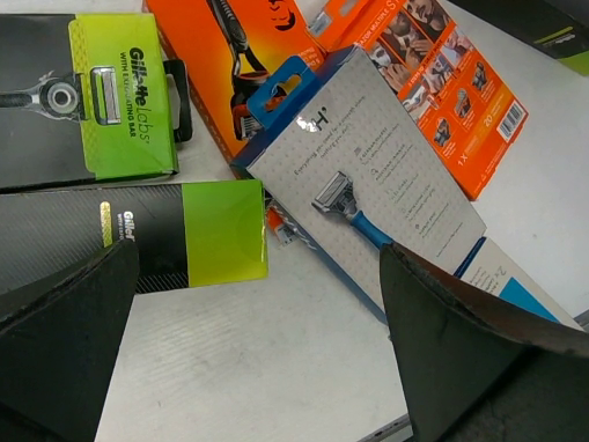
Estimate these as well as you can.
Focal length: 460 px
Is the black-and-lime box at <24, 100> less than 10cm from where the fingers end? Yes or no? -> No
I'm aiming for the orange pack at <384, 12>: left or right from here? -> right
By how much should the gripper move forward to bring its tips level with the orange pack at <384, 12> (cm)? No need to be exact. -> 24
